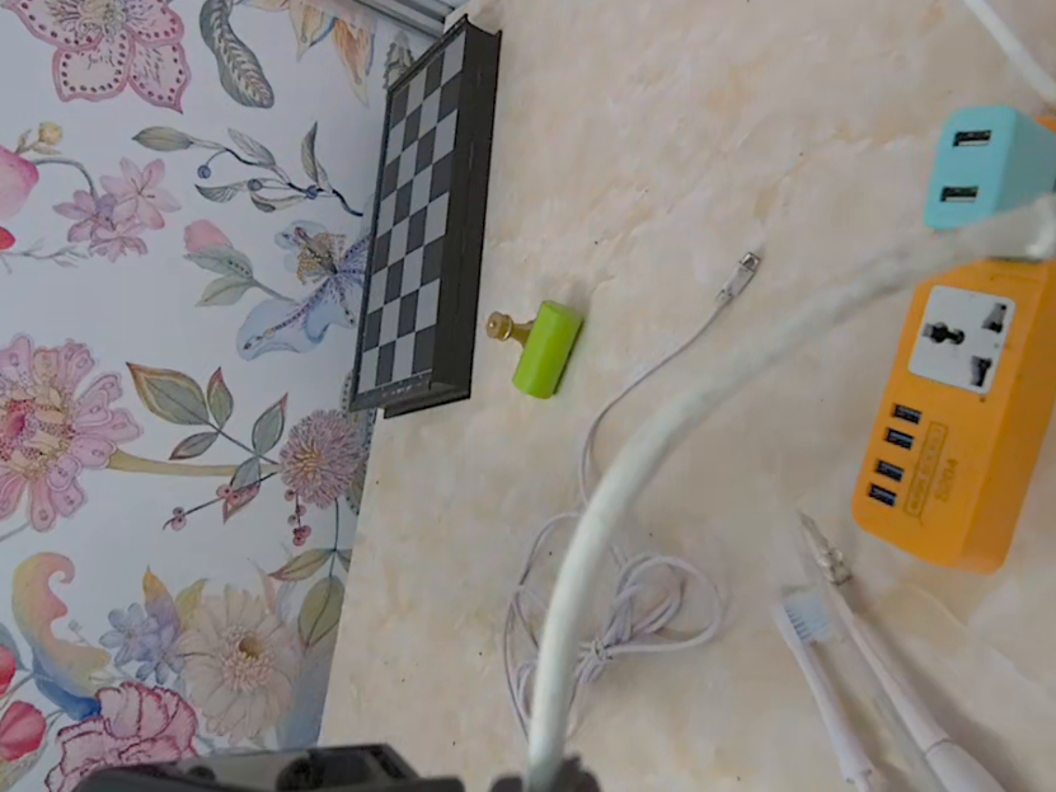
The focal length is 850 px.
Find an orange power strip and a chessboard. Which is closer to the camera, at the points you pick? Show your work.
Orange power strip: pixel (972, 422), depth ≈ 31.1 cm
Chessboard: pixel (422, 225), depth ≈ 74.1 cm
Comparison: 31.1 < 74.1
Closer: orange power strip
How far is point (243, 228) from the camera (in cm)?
83.2
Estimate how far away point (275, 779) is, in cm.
16.0
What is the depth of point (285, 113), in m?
0.857
